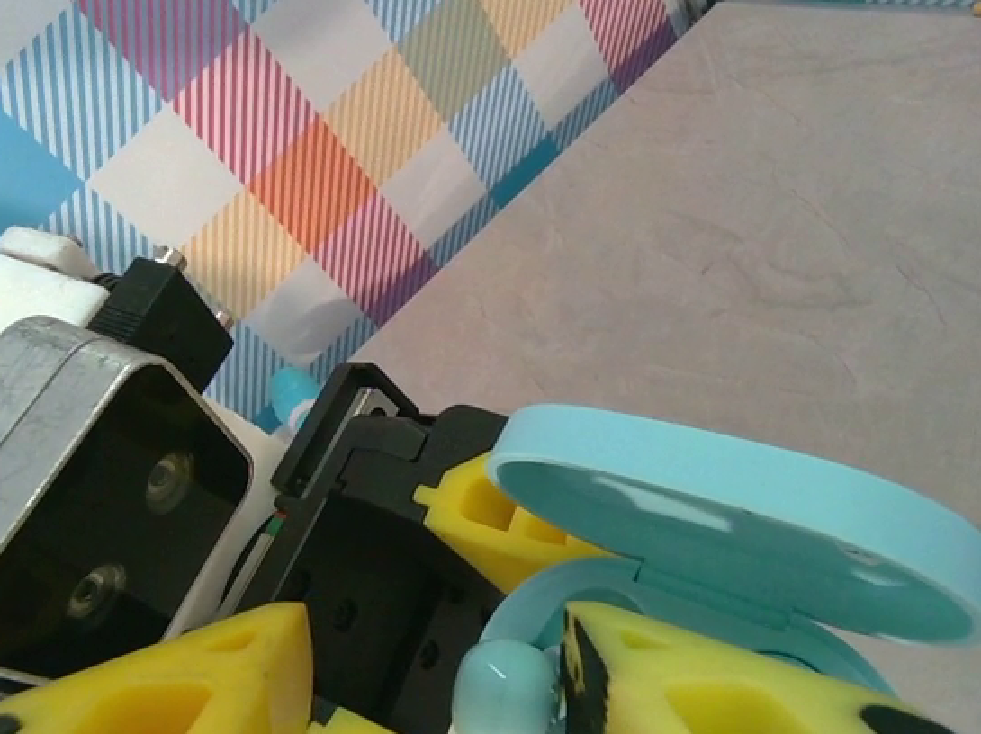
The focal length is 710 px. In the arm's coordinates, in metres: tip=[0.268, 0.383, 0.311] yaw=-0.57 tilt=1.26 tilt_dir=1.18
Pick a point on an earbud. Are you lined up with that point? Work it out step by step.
Earbud: pixel (506, 706)
Spot straight below the gripper: (475, 667)
Error right in the image ≈ 0.004 m
Error up in the image ≈ -0.006 m
Image right, in the arm's axes = (cos(yaw), sin(yaw)) = (cos(-0.57), sin(-0.57)) = (0.842, -0.540)
Image up, in the arm's axes = (-sin(yaw), cos(yaw)) = (0.540, 0.842)
Move = error right × image right + error up × image up = 0.004 × (0.842, -0.540) + (-0.006) × (0.540, 0.842) = (0.000, -0.007) m
Goal = tip + move = (0.268, 0.383) + (0.000, -0.007) = (0.268, 0.376) m
Length of the move = √(0.000² + (-0.007)²) = 0.007 m
Lined up (within 0.02 m)? 0.007 < 0.02, so yes
